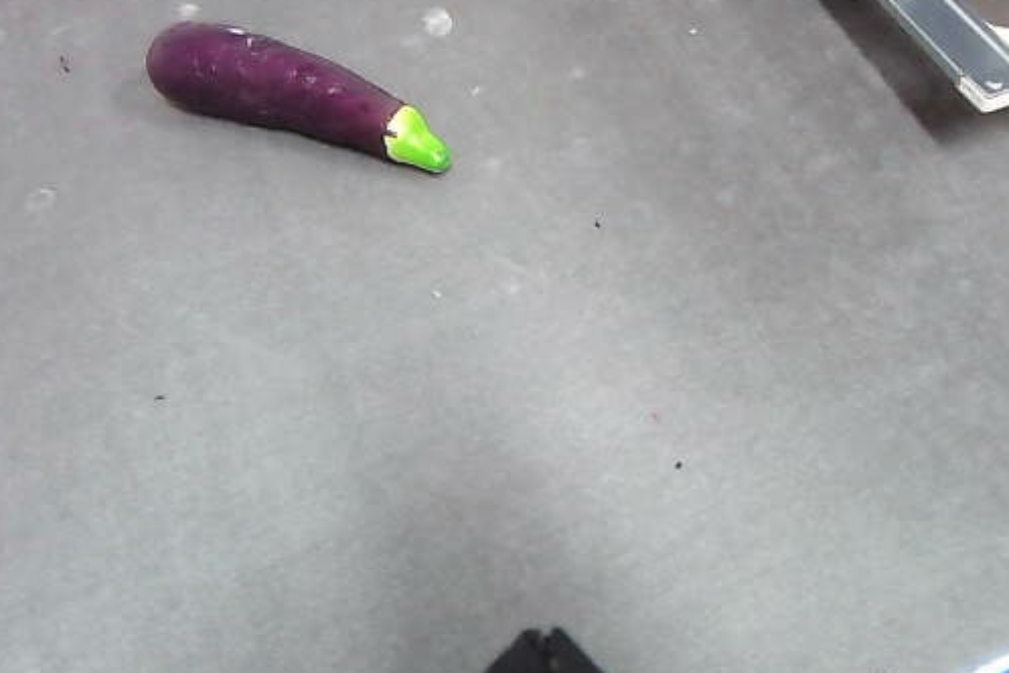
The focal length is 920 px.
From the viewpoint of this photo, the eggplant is eighteen inches away.
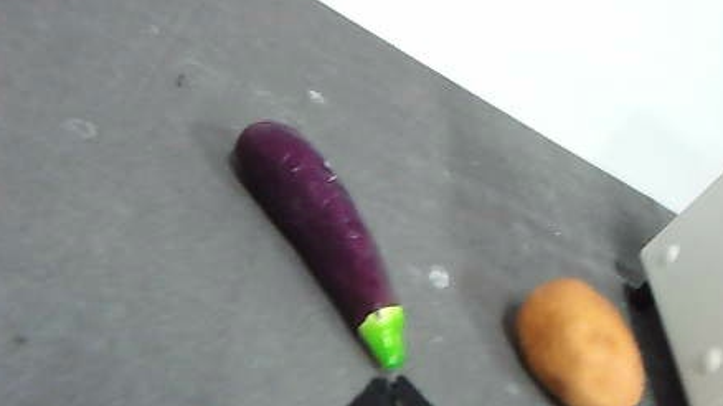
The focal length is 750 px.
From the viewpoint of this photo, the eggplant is sixteen inches away.
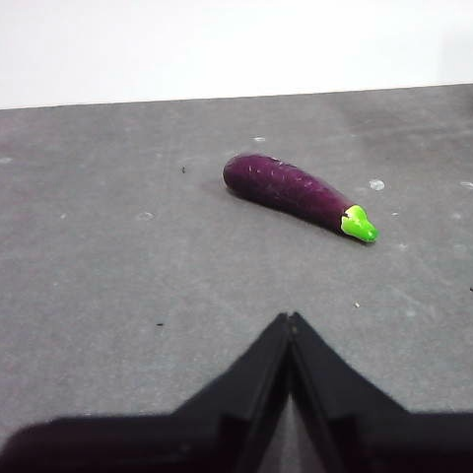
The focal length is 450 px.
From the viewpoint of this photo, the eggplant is fifteen inches away.
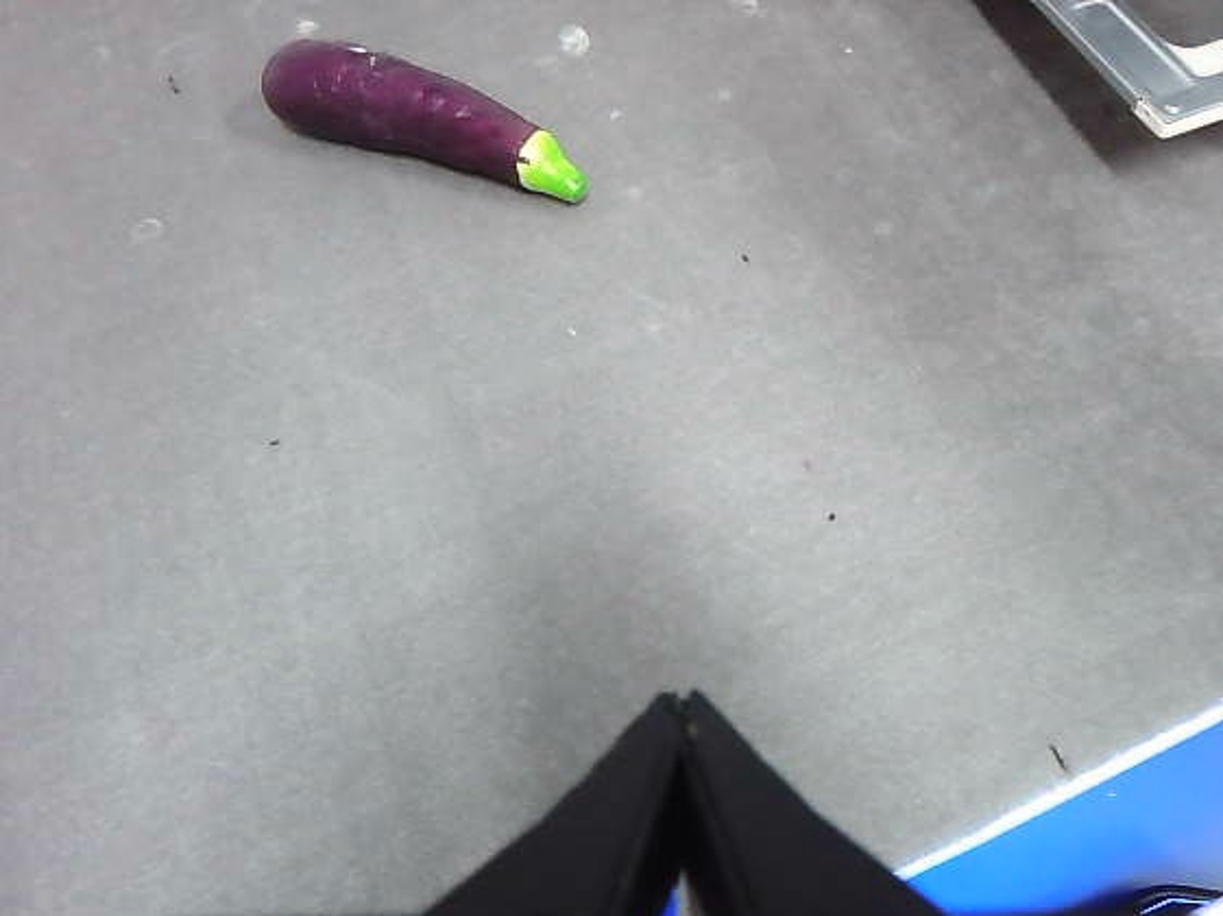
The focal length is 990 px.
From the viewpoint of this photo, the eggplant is eighteen inches away.
